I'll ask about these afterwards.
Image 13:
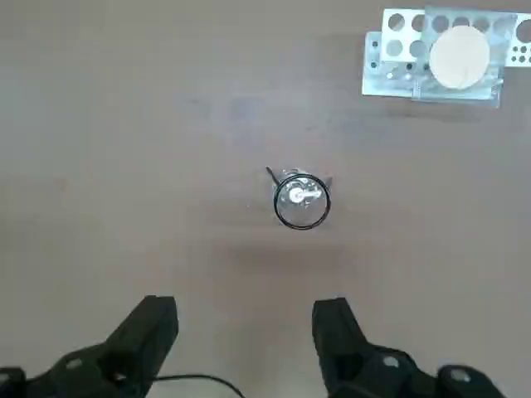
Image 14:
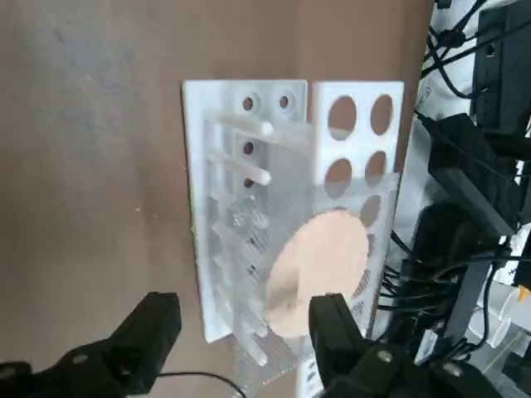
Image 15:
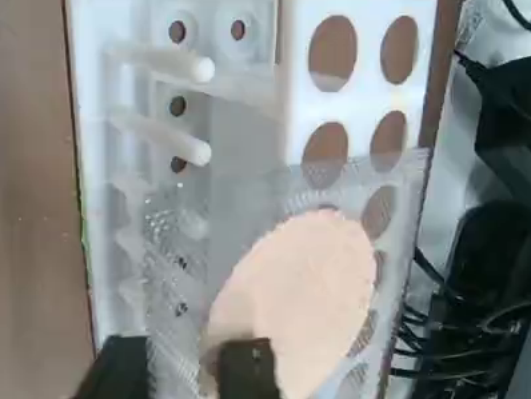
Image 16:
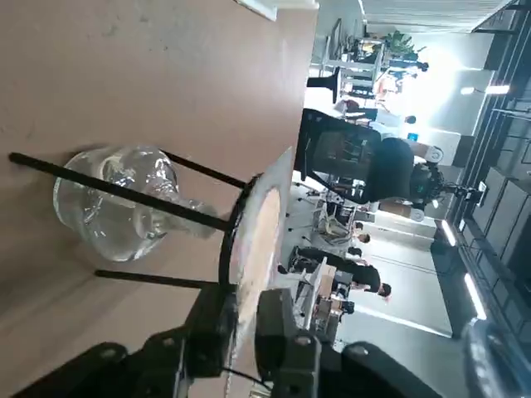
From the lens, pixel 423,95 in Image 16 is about 5040 mm away.
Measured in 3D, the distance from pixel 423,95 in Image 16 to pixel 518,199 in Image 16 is 2030 mm.
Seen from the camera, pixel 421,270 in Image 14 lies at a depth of 442 mm.
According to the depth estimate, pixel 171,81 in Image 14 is 204 mm from the camera.
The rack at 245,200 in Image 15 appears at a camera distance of 168 mm.
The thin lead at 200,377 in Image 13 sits 650 mm from the camera.
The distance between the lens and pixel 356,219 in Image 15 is 191 mm.
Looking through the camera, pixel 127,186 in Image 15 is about 221 mm away.
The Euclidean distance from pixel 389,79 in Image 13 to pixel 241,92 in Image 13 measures 251 mm.
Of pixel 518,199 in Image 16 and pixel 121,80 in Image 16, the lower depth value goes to pixel 121,80 in Image 16.
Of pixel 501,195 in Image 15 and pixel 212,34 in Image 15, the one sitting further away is pixel 501,195 in Image 15.
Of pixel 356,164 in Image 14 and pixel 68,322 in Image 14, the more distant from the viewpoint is pixel 68,322 in Image 14.
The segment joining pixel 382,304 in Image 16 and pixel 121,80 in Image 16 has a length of 5114 mm.
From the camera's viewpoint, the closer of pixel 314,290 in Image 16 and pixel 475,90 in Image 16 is pixel 314,290 in Image 16.
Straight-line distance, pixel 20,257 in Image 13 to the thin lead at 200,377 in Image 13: 422 mm.
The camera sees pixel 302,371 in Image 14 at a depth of 221 mm.
